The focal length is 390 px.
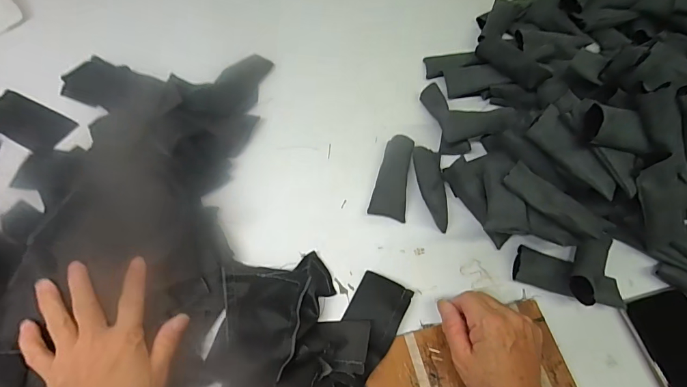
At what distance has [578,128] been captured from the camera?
1.200 ft

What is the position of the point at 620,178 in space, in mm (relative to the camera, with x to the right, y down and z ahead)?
(267, -15, 359)

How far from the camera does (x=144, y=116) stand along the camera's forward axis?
49.4 centimetres

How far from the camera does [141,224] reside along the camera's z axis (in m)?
0.405

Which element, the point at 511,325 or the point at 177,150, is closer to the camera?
the point at 511,325

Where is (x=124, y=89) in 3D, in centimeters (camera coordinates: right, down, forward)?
(-27.5, -13.0, 52.2)

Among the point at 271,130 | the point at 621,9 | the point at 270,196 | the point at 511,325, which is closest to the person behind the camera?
the point at 511,325

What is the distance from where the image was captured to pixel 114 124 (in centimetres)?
51.0

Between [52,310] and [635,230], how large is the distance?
0.560 m

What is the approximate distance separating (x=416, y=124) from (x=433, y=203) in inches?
5.01

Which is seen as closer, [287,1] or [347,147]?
[347,147]

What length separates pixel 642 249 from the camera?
0.399 metres

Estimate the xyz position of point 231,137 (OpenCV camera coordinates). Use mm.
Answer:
(-136, -68, 493)

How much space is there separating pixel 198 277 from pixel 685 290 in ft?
1.641

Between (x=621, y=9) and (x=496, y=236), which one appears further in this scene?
(x=621, y=9)

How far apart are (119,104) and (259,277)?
1.013ft

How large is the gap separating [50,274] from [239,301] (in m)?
0.166

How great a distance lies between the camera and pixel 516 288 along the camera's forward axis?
392 millimetres

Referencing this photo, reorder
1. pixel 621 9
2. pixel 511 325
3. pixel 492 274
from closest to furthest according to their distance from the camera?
pixel 511 325 → pixel 492 274 → pixel 621 9

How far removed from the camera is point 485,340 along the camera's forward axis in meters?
0.309

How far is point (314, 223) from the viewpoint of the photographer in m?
0.440

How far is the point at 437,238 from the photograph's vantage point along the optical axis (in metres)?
0.426

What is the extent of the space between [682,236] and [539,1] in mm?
405
